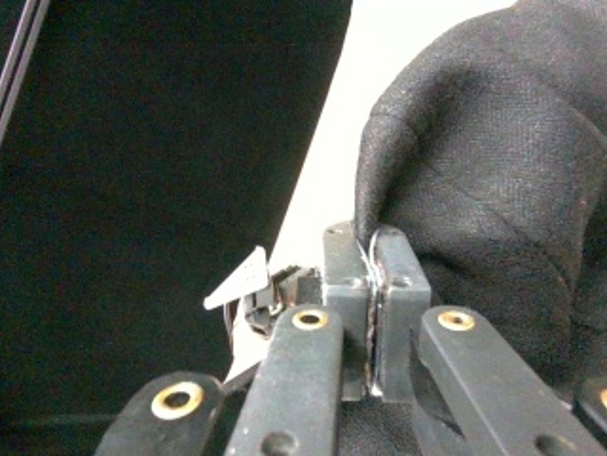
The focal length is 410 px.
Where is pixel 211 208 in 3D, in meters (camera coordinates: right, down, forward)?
(-0.291, -0.063, 1.329)

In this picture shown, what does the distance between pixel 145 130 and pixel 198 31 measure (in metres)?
0.31

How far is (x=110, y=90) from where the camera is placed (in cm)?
106.9

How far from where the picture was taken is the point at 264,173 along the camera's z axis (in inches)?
54.96

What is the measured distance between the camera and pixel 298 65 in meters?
1.34

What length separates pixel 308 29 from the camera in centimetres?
132.7

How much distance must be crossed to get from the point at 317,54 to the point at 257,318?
3.701 feet

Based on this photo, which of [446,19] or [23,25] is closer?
[446,19]

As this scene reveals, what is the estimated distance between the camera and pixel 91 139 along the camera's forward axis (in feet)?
3.54

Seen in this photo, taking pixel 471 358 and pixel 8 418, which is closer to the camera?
pixel 471 358

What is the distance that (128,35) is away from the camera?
1.05m

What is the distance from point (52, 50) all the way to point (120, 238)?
499 millimetres

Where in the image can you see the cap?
[537,181]

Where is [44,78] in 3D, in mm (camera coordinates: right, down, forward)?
(-605, -349, 987)

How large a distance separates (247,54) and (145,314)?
33.95 inches

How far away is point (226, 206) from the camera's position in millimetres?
1356

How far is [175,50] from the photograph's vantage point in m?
1.12

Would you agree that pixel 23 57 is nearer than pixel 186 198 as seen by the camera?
Yes
